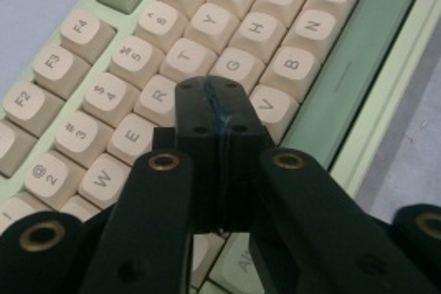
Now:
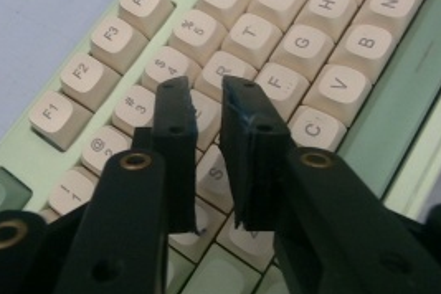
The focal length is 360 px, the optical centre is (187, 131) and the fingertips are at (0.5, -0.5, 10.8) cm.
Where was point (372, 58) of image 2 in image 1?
[296, 79]
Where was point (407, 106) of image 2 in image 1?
[327, 123]
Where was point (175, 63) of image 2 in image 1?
[114, 88]
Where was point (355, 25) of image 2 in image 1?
[282, 48]
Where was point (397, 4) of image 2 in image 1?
[319, 27]
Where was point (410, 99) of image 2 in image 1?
[330, 117]
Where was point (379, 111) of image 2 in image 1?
[303, 129]
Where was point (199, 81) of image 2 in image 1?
[137, 105]
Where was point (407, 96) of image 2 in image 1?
[327, 114]
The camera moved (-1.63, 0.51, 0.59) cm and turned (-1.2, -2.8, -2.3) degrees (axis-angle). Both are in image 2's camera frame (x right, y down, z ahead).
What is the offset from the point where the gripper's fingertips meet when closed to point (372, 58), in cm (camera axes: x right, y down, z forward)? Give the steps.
Match in image 1: (296, 79)
Lens distortion: small
Without the rotation = (296, 79) rotated by (1.2, 2.8, 2.3) degrees = (318, 75)
Shift in x = 318 - 372 = -54 px
Pixels from centre = 318 - 187 = 131 px
Depth = (focal length * move right - pixels from centre * move ahead) / shift = (360 * (-1.63) - 131 * 0.59) / (-54) = (-586.8 - 77.29) / (-54) = -664.09 / (-54) = 12.3 cm
Right of the camera = (x - centre x) * depth / focal length = (372 - 187) * 12.3 / 360 = 6.3 cm
Down from the camera = (y - centre y) * depth / focal length = (58 - 131) * 12.3 / 360 = -2.5 cm
From the fingertips = (right, down, depth) - fingertips = (6.3, -2.5, 12.3) - (0.5, -0.5, 10.8) = (5.8, -2.0, 1.5) cm
Between the fingers? no
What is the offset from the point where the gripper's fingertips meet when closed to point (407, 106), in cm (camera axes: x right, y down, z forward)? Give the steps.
Match in image 1: (327, 123)
Lens distortion: small
Without the rotation = (327, 123) rotated by (1.2, 2.8, 2.3) degrees = (348, 121)
Shift in x = 348 - 407 = -59 px
Pixels from centre = 348 - 187 = 161 px
Depth = (focal length * move right - pixels from centre * move ahead) / shift = (360 * (-1.63) - 161 * 0.59) / (-59) = (-586.8 - 94.99) / (-59) = -681.79 / (-59) = 11.6 cm
Right of the camera = (x - centre x) * depth / focal length = (407 - 187) * 11.6 / 360 = 7.1 cm
Down from the camera = (y - centre y) * depth / focal length = (106 - 131) * 11.6 / 360 = -0.8 cm
From the fingertips = (right, down, depth) - fingertips = (7.1, -0.8, 11.6) - (0.5, -0.5, 10.8) = (6.6, -0.3, 0.8) cm
Between the fingers? no
